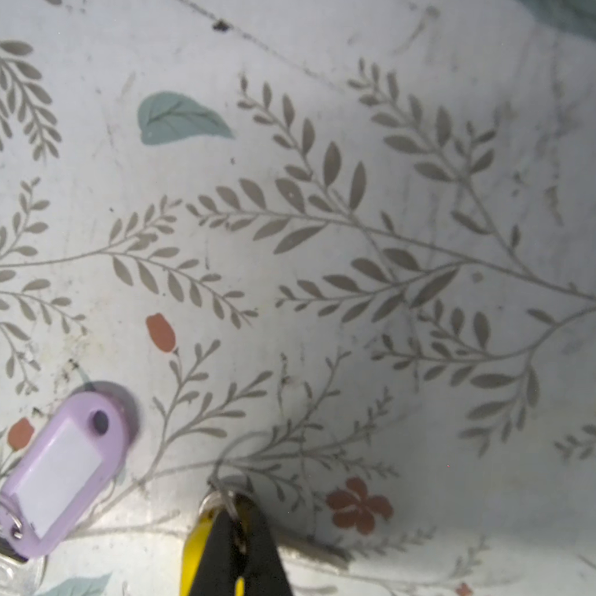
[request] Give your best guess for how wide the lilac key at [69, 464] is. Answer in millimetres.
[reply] ~23 millimetres
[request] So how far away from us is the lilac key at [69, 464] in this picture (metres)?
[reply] ~0.102 metres
